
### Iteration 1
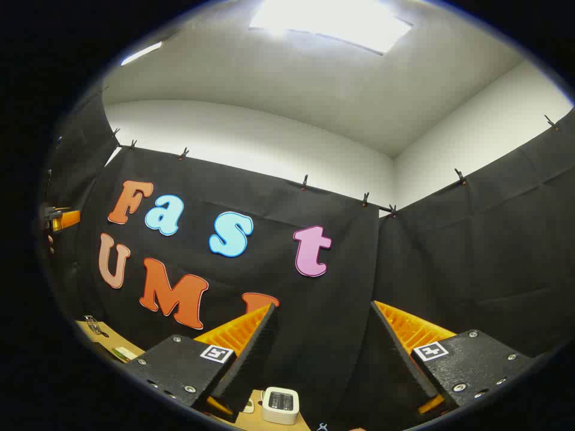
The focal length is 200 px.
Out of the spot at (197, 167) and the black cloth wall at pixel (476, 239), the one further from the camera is the spot at (197, 167).
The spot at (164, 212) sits 783 millimeters from the camera.
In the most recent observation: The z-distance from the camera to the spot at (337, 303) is 790 millimeters.
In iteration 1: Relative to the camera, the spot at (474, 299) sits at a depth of 381 millimeters.

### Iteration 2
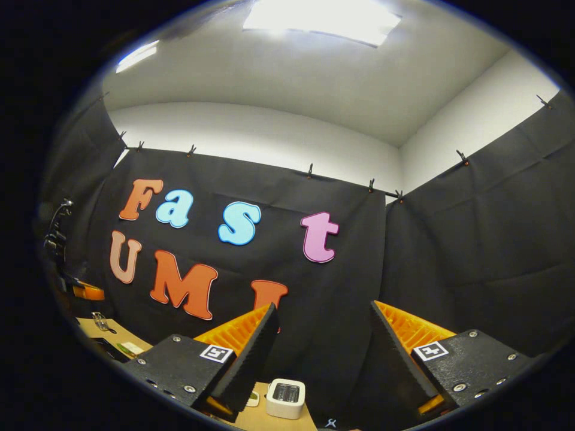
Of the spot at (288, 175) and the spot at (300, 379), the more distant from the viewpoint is the spot at (288, 175).
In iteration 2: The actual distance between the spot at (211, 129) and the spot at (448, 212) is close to 2123 millimeters.

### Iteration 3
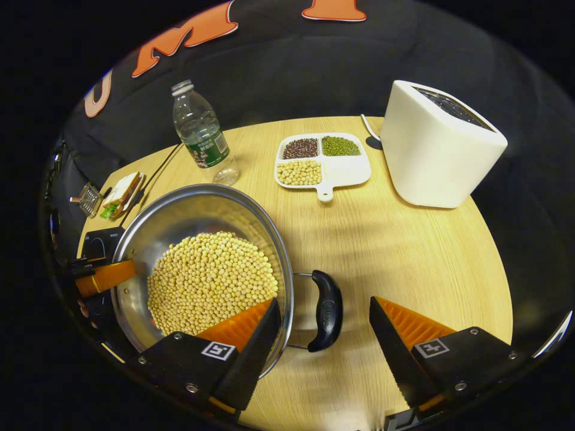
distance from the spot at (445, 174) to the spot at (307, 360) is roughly 314 millimeters

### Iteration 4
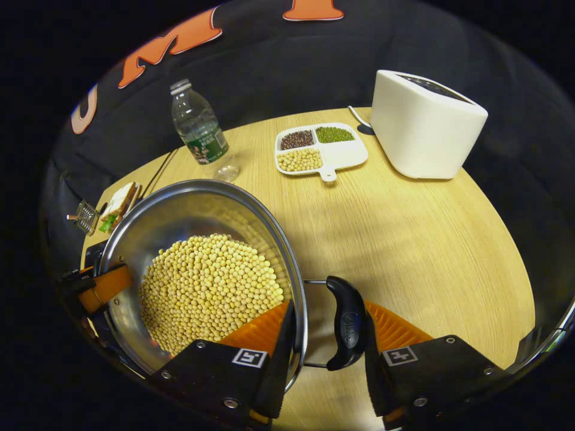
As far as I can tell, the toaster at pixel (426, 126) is 185 millimeters from the camera.
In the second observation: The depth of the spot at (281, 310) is 761 millimeters.
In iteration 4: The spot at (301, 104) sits 528 millimeters from the camera.
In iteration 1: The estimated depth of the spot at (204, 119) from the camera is 1748 millimeters.
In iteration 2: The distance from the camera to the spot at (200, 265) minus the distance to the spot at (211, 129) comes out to -1015 millimeters.
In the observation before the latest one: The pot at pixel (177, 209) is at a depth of 236 millimeters.
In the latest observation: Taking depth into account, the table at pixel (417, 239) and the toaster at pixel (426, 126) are 174 millimeters apart.
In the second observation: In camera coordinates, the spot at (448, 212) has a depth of 647 millimeters.
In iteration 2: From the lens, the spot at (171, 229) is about 799 millimeters away.
